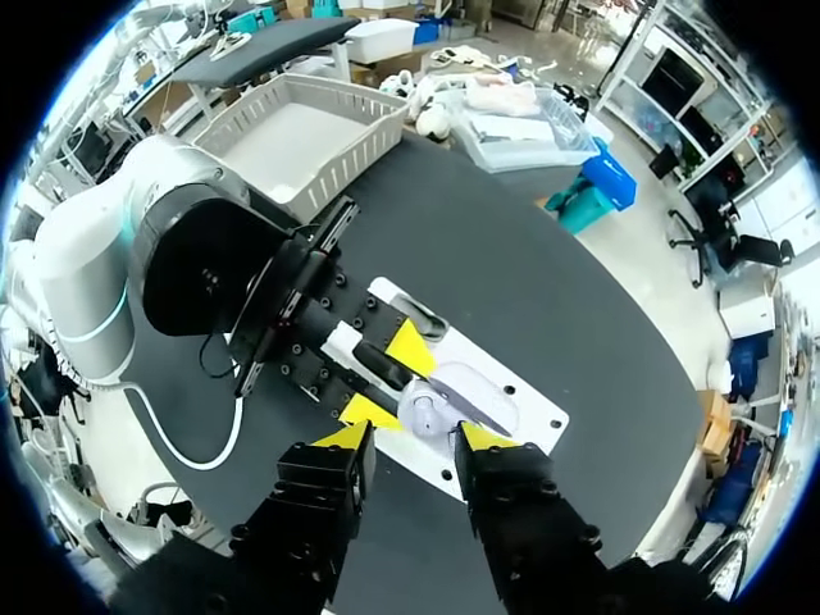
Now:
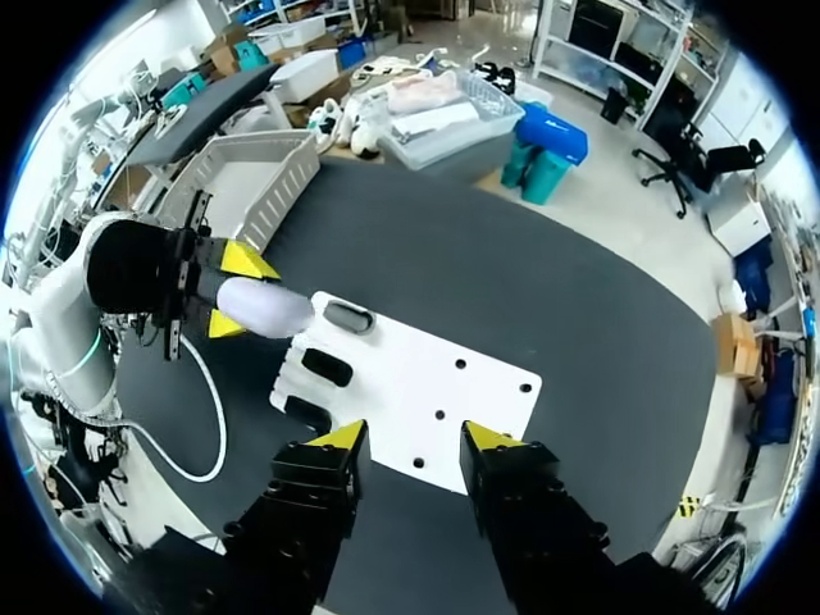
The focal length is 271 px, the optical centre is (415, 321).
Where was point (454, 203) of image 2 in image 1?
[532, 227]
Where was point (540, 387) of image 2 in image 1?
[566, 425]
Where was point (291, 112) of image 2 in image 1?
[355, 71]
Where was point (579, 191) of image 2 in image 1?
[610, 233]
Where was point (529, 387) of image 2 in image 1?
[559, 424]
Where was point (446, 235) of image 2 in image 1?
[520, 258]
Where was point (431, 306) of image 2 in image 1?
[494, 326]
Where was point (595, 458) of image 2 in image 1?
[589, 495]
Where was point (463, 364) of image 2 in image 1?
[511, 390]
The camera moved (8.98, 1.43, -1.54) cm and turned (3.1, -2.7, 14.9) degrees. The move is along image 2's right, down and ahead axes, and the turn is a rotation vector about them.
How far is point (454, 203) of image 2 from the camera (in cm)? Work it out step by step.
Same point in image 1: (532, 227)
Lens distortion: too large to triangulate
Depth by eye: about 36.2 cm
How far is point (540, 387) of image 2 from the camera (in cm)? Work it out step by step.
Same point in image 1: (566, 425)
Lens distortion: too large to triangulate
Depth by eye: about 29.0 cm
